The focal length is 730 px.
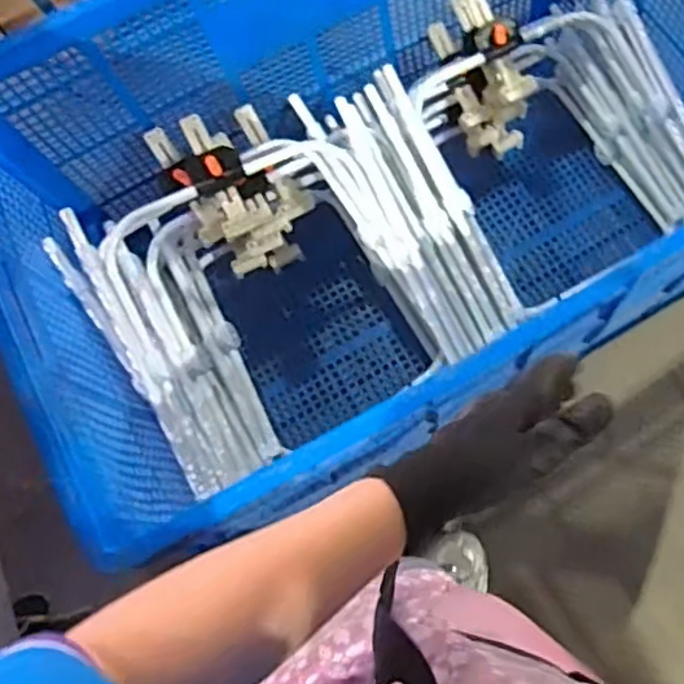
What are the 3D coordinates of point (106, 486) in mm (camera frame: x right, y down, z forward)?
(-263, 161, 898)

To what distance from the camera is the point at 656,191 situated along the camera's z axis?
4.334ft

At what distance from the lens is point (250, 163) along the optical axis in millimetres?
1207

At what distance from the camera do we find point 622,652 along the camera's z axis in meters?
1.289

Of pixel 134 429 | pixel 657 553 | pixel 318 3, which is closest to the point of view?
pixel 134 429

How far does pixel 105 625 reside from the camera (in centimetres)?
38.6

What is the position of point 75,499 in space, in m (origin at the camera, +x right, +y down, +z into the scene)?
(-0.271, 0.160, 0.824)

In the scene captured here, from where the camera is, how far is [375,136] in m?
1.196

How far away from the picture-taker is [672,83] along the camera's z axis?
3.899 ft

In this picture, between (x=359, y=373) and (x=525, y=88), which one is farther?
(x=359, y=373)

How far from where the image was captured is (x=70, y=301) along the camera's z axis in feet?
3.720

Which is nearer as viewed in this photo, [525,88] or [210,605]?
[210,605]

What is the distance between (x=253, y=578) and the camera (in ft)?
1.291

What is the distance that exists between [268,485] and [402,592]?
20.7cm

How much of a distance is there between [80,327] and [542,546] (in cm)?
87.8

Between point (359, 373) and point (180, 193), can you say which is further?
point (359, 373)

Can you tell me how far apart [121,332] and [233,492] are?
0.418 m

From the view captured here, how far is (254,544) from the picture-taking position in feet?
1.320

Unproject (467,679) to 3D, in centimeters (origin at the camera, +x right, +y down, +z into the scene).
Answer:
(7.3, 19.0, 42.9)

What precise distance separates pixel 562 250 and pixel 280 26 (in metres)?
0.688

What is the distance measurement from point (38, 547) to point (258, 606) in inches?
50.16

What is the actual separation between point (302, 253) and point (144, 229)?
0.319m

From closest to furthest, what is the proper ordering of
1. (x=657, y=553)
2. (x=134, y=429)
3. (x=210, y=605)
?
(x=210, y=605), (x=134, y=429), (x=657, y=553)
